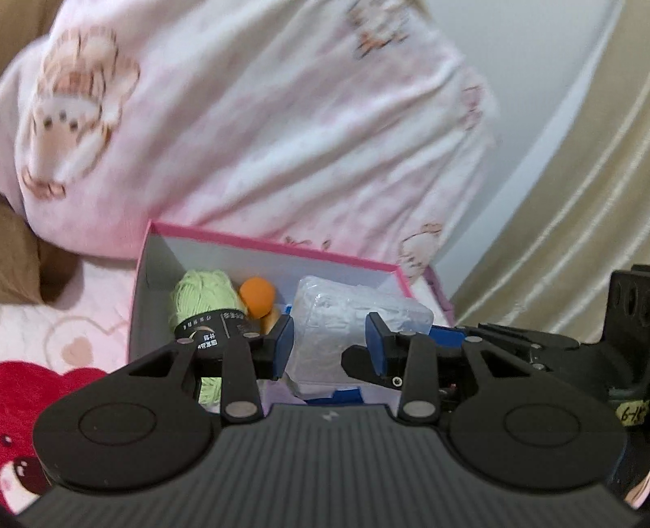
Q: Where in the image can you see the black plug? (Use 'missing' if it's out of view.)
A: missing
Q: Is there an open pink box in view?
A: yep
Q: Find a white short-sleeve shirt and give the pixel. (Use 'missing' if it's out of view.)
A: missing
